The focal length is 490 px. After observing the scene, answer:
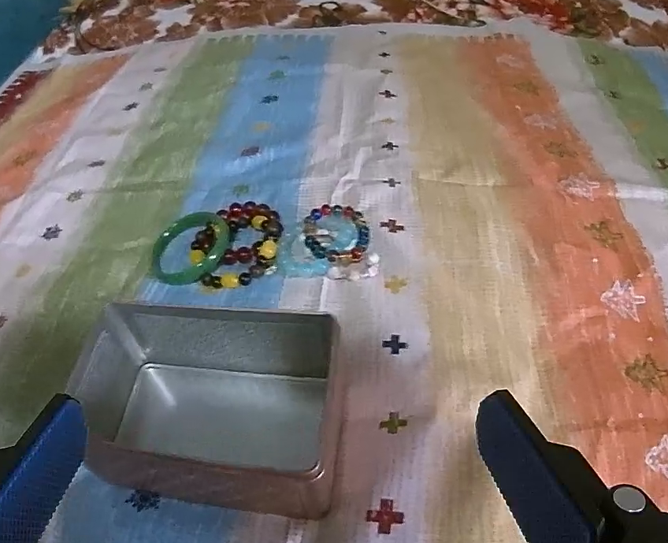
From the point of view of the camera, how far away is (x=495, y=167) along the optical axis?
438mm

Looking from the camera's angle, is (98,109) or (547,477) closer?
(547,477)

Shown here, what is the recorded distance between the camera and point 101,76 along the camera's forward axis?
0.678 meters

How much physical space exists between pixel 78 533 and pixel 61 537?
1.2cm

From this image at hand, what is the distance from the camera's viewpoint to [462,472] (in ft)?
0.810

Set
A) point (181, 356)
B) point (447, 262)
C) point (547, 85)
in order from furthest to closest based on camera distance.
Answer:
1. point (547, 85)
2. point (447, 262)
3. point (181, 356)

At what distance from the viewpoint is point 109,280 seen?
14.63 inches

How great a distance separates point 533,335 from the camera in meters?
0.315

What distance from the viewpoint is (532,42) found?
0.646 meters

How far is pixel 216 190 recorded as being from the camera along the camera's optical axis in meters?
0.446

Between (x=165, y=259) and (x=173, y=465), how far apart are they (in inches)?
8.60

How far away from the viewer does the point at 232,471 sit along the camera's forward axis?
200 millimetres

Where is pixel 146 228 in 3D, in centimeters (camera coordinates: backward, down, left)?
(-41.7, -3.9, 17.0)

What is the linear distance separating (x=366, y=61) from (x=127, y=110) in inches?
12.87

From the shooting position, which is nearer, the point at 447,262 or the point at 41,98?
the point at 447,262

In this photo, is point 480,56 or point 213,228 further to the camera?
point 480,56

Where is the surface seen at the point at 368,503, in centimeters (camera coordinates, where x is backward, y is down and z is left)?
(-23.8, 12.4, -2.0)

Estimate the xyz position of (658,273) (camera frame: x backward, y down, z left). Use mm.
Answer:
(-342, 2, -275)

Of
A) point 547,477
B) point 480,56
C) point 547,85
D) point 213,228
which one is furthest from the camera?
point 480,56

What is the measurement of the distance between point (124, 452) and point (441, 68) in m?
0.582

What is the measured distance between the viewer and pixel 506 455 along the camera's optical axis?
99 millimetres

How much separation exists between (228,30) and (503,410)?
0.806 meters

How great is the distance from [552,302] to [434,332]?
0.097 m
